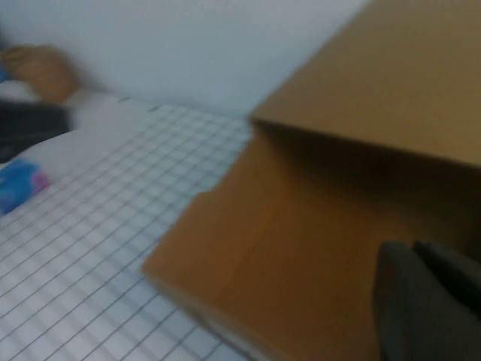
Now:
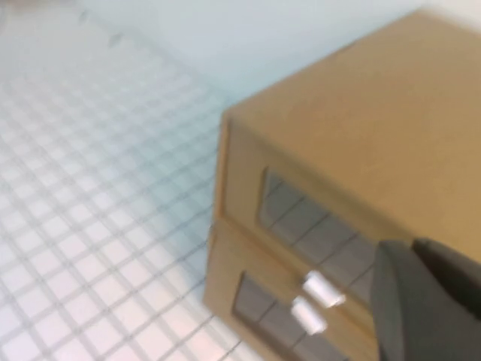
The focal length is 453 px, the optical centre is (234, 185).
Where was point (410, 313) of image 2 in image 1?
on the gripper
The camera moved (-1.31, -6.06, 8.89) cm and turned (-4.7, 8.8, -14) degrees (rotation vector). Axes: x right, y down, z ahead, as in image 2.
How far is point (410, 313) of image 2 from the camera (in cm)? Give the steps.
Match in image 1: it moves with the camera, so can't triangulate
Depth ≈ 6.8 cm
